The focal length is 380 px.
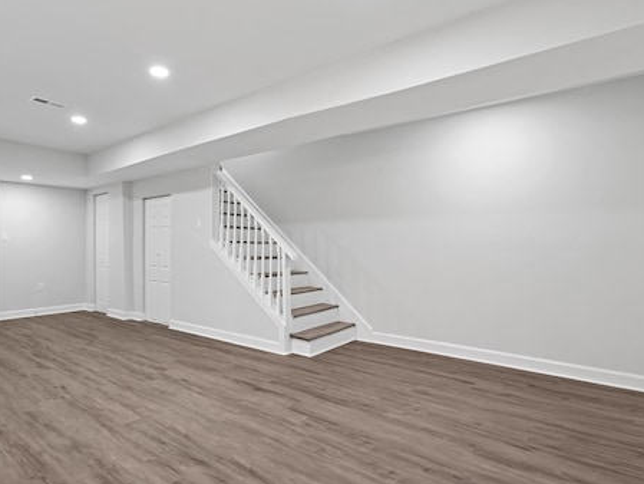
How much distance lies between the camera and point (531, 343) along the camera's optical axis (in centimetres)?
400

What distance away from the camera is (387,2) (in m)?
2.41

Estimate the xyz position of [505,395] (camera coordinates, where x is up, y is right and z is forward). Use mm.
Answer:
(-1239, 1448, 3311)

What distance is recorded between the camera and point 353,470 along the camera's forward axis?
2.09 m

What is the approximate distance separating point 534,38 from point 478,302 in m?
2.63

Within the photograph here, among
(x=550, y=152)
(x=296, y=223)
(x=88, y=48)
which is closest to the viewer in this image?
(x=88, y=48)

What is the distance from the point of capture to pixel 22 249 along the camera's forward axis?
609 cm

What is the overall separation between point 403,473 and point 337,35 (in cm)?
278

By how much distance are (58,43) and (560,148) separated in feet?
14.2

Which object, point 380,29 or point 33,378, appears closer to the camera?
point 380,29

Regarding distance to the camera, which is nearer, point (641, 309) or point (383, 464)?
point (383, 464)

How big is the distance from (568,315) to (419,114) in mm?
2281

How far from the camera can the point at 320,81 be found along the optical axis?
3.23m

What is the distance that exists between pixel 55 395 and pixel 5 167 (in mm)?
3858

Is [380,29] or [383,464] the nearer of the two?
[383,464]

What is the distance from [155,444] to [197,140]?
10.0ft

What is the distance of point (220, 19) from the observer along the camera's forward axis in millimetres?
2470

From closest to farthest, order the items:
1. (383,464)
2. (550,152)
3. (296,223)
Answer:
(383,464)
(550,152)
(296,223)

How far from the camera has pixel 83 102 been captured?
12.0 ft

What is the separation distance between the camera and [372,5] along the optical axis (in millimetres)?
2431

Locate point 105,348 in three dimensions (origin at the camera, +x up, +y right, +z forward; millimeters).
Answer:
(-1284, -2627, 4299)

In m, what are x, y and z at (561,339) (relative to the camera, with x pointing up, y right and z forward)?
(-0.90, 2.16, 3.85)

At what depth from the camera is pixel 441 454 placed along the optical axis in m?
2.32
